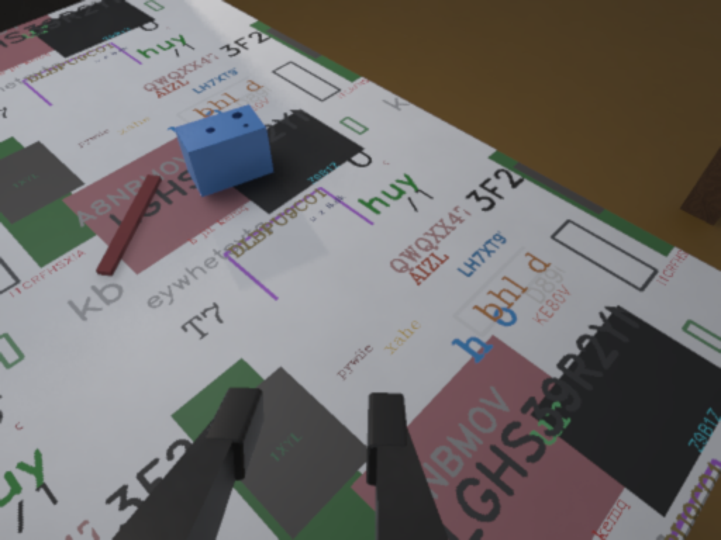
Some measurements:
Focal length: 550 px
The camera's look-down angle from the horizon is 52°.
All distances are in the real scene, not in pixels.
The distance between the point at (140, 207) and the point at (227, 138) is 10 cm.
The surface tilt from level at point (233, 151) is 90°.
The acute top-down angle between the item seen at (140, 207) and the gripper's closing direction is 85°.
